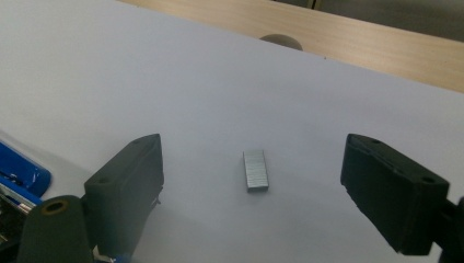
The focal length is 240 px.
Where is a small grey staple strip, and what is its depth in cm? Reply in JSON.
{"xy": [253, 156], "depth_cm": 14.9}
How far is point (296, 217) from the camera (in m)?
0.13
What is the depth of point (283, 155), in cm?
15.4
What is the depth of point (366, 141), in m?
0.09
